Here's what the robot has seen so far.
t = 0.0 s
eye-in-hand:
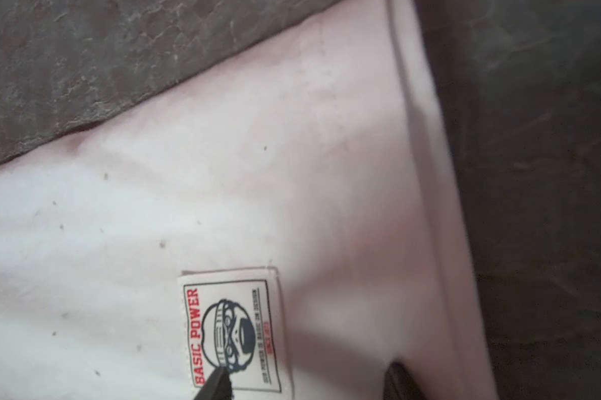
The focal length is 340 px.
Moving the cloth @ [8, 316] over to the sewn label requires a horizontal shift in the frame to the right.
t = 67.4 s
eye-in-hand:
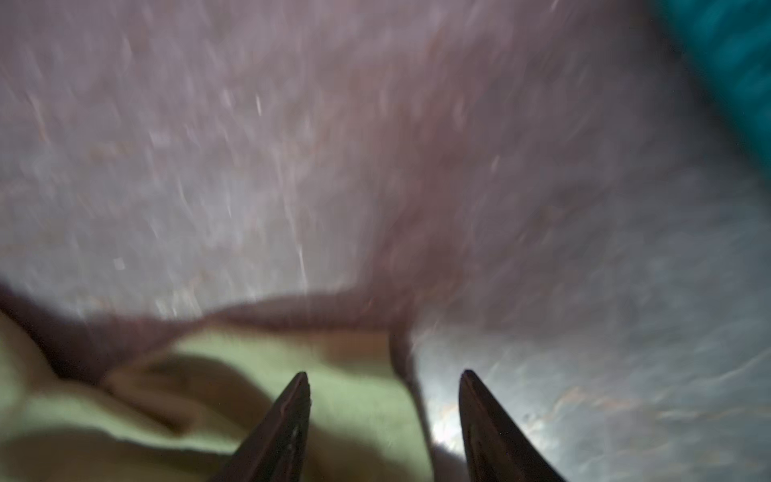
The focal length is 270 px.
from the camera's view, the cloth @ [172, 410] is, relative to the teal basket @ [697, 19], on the left.
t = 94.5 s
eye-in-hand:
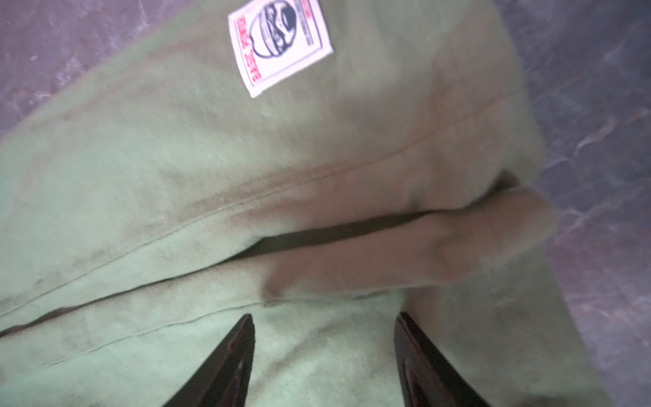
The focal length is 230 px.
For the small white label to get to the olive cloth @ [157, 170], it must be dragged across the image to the left.
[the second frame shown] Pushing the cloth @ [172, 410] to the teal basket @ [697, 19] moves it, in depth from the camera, closer
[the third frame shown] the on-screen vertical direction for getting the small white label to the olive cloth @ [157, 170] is down
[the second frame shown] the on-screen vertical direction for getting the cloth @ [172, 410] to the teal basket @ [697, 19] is up
